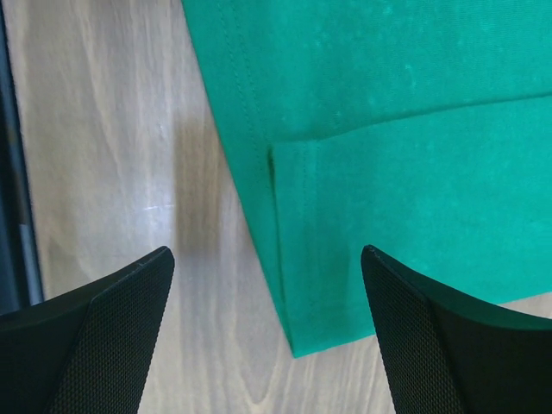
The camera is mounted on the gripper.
Is the point at x=467, y=385 in front of the point at x=171, y=270, as seen from the camera?
1. No 2. Yes

2.

Judging from the image, how far is the point at x=501, y=126 from the point at x=171, y=270?
1. 9.7cm 2. 16.4cm 3. 27.5cm 4. 46.1cm

2.

Find the distance between the point at x=410, y=87 and the camera.
1. 28.2cm 2. 53.7cm 3. 14.8cm

3.

How far away does the point at x=192, y=272 sit from the point where this was shot?
1. 62.9cm 2. 17.4cm 3. 119.8cm 4. 33.0cm

2.

Depth reading at the point at x=120, y=396?
1. 4.7cm 2. 10.0cm

2.

What depth does the camera see the point at x=291, y=139 at?
1. 28.8cm 2. 8.1cm 3. 15.3cm

3.

